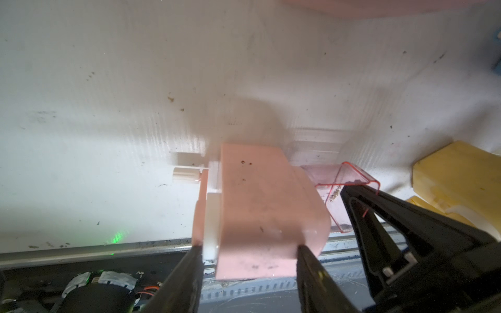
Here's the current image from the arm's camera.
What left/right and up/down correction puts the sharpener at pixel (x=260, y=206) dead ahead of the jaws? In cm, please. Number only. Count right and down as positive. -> +0.6, -2.6
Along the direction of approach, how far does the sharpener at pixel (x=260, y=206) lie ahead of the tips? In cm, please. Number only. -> 0.7
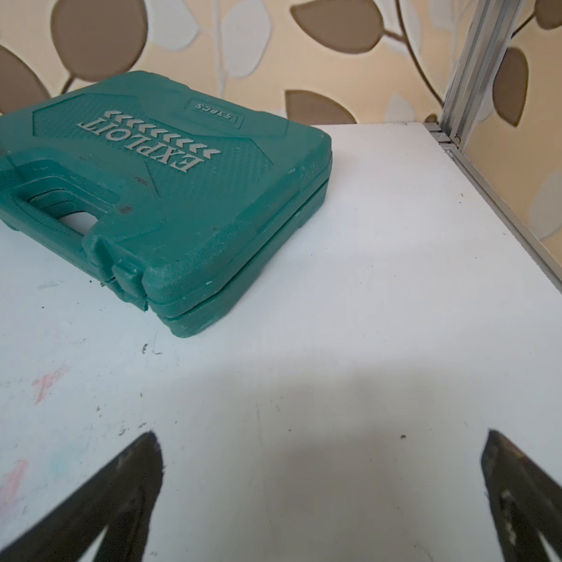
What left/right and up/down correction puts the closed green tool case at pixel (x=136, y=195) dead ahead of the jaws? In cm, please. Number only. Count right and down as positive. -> -11.5, -4.3
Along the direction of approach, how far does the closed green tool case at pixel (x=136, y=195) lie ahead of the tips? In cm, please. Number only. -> 13.3
